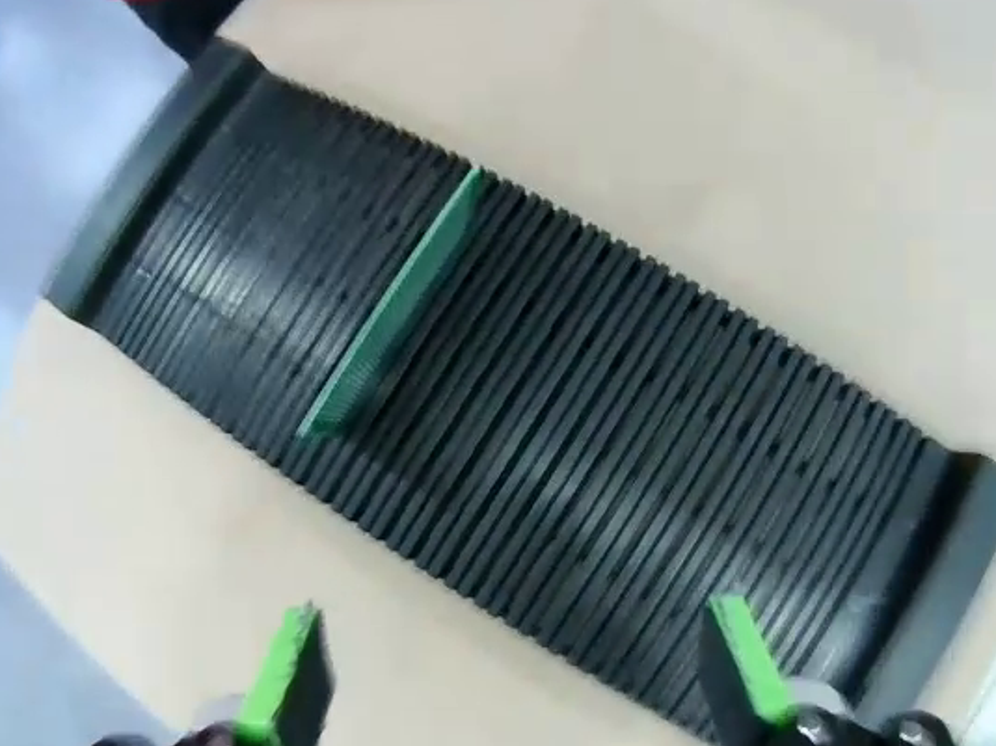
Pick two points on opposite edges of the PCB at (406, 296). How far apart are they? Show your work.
Actual size ~ 14.2 cm
Edges: (319, 436), (483, 174)
Size in pixels = sqrt((483 - 319)**2 + (436 - 174)**2) = 309 px
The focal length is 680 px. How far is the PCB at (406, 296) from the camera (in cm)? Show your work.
Depth = focal length * actual size / size in pixels = 680 * 14.2 / 309 = 31.2 cm
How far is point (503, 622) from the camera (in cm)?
29.1
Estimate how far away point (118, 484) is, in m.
0.330
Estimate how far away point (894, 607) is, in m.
0.250
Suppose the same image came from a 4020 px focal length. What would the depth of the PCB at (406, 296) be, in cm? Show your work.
Depth = focal length * actual size / size in pixels = 4020 * 14.2 / 309 = 184.7 cm
